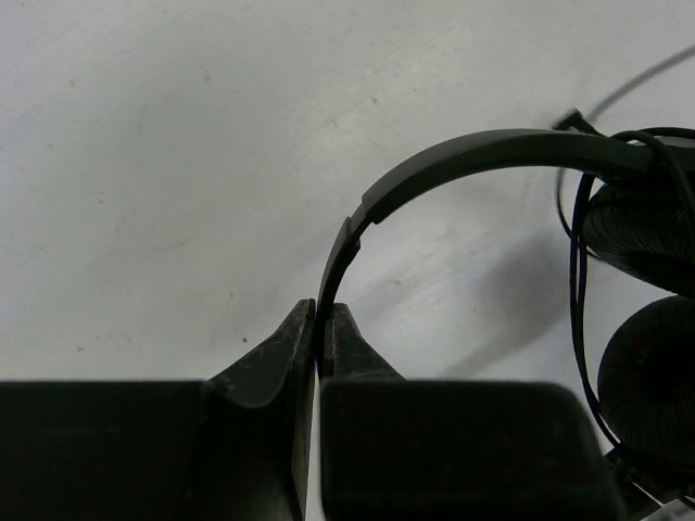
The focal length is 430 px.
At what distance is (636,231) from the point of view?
0.13 m

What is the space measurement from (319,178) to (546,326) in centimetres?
16.0

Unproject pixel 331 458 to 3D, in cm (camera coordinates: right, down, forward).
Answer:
(-0.1, 1.7, 3.8)

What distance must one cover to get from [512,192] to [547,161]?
0.459ft

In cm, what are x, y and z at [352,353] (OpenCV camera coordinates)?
(0.3, 2.0, 9.7)

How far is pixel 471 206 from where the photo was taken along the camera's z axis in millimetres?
239

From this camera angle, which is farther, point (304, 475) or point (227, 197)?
point (227, 197)

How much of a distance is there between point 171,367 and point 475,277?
0.18m

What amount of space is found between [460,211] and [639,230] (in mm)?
117

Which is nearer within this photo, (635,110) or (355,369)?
(355,369)

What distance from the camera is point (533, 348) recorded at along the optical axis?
0.26 metres

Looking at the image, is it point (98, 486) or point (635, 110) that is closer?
point (98, 486)

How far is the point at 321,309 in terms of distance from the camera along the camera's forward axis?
0.417ft

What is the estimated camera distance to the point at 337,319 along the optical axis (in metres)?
0.12

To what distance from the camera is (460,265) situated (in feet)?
0.80

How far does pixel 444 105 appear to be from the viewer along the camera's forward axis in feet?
0.75

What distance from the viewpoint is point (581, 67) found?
22.8cm

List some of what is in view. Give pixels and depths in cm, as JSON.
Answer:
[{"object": "thin headband", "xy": [478, 152], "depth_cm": 10.7}]
